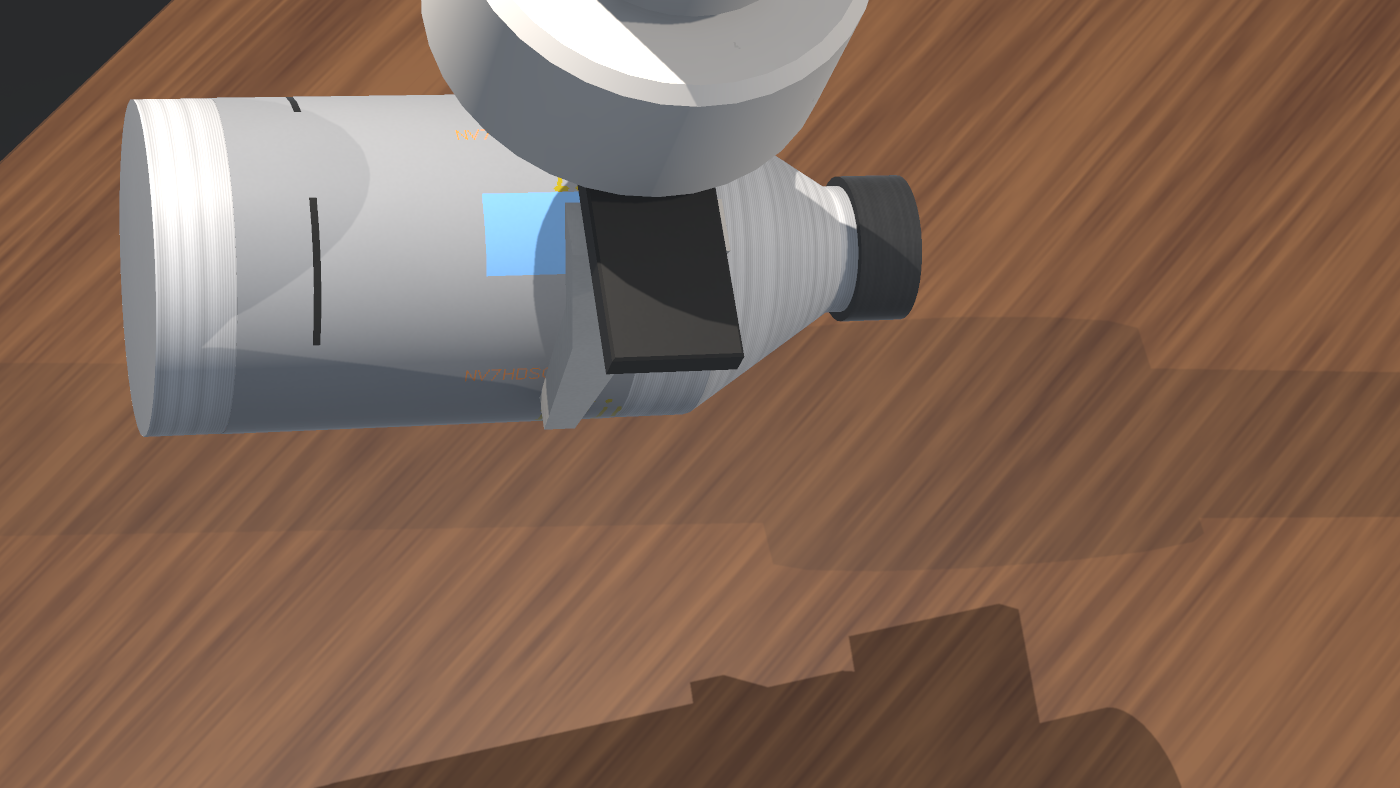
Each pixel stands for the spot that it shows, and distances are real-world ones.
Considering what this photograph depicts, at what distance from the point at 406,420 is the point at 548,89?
0.122 m

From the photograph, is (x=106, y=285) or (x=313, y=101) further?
(x=106, y=285)

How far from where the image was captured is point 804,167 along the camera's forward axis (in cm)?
90.5

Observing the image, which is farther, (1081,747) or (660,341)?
(1081,747)

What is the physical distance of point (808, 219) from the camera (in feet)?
2.087

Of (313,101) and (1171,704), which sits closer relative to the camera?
(313,101)

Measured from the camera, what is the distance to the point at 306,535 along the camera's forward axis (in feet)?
2.799

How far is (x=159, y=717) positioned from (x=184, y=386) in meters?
0.251

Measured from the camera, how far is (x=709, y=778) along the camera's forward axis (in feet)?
2.673

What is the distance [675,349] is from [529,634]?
1.031 ft

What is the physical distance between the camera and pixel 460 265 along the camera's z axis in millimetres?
601

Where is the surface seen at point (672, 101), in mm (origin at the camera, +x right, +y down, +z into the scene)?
(-4, -47, 513)

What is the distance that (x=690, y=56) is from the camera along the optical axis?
0.515 metres

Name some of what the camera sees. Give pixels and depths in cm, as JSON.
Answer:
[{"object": "bottle", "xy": [425, 267], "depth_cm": 59.9}]

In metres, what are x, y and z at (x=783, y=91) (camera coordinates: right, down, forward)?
(0.014, -0.050, 0.521)

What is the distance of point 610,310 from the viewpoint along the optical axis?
53.3cm

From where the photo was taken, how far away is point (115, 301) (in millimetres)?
891

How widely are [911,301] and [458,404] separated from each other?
98 mm
